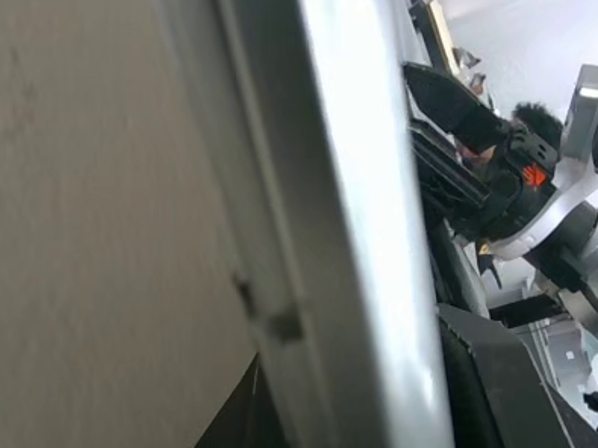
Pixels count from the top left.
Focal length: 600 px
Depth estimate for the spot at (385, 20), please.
5.4 cm
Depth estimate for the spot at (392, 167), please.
5.3 cm
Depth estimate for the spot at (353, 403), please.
5.2 cm
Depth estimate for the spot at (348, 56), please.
4.8 cm
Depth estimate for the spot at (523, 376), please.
6.5 cm
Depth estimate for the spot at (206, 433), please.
7.0 cm
